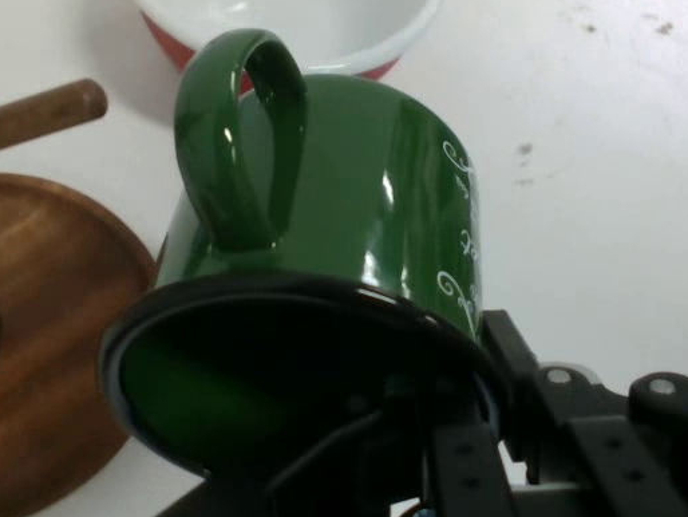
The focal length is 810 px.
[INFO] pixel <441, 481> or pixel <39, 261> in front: pixel <441, 481>
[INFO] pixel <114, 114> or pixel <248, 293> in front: pixel <248, 293>
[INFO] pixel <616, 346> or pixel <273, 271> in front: pixel <273, 271>
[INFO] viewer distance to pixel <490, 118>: 0.404 m
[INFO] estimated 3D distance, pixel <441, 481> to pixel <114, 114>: 0.313 m
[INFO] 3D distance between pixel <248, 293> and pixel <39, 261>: 0.234 m
